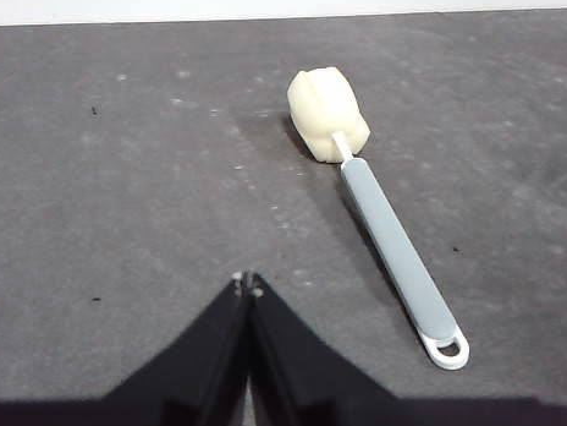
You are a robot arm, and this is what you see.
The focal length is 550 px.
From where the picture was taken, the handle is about 27.8 cm away.
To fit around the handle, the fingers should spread 1.9 cm.
